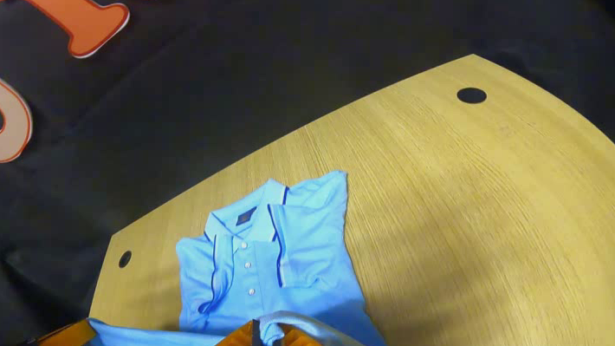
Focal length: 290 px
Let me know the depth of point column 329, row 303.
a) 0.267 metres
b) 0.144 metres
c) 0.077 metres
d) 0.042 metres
a) 0.267 metres
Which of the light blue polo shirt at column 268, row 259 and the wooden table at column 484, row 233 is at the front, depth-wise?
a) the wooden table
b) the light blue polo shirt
a) the wooden table
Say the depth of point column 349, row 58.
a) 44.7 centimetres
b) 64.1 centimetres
a) 44.7 centimetres
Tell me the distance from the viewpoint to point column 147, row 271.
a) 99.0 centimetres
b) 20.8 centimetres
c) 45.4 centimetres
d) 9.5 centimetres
c) 45.4 centimetres
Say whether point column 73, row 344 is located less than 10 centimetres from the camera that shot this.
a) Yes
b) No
b) No
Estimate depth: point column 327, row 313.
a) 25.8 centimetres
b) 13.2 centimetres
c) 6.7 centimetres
a) 25.8 centimetres
